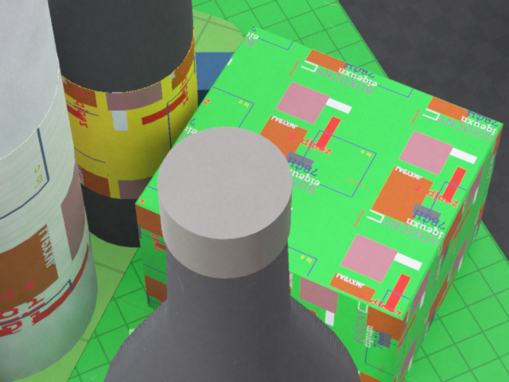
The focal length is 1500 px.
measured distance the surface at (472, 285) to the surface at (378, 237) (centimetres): 10
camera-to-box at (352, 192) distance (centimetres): 59
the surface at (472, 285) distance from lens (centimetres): 66
